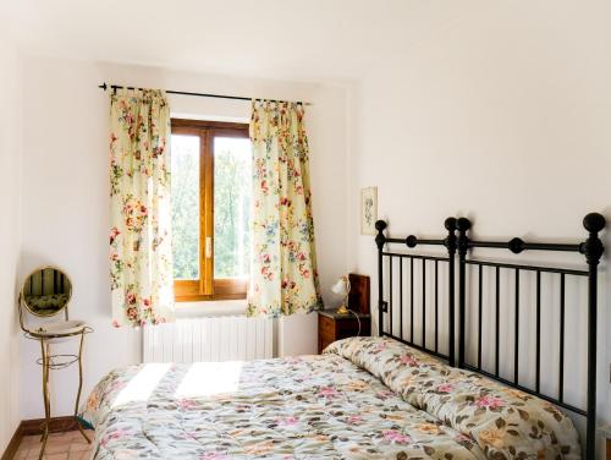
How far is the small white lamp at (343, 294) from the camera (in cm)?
376.8
